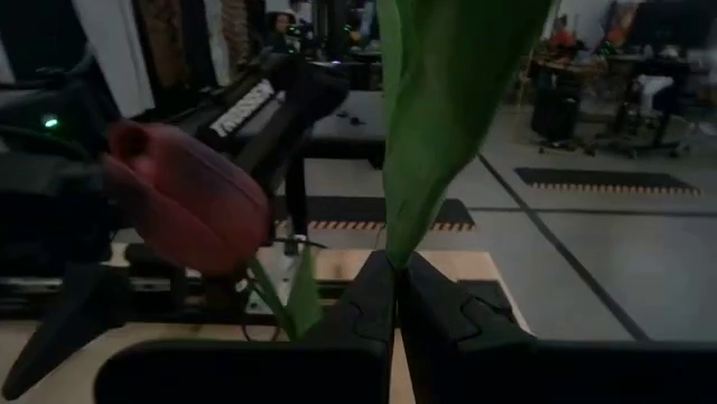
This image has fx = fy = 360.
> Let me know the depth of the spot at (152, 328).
0.46 m
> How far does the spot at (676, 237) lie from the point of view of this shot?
2.36 m
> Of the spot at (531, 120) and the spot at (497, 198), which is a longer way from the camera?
The spot at (531, 120)
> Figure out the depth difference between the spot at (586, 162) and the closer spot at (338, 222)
1.20 m
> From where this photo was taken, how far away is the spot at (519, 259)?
2.12 m
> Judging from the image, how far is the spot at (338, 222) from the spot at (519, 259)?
1.13 m
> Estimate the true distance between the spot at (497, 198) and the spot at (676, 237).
1.14 m
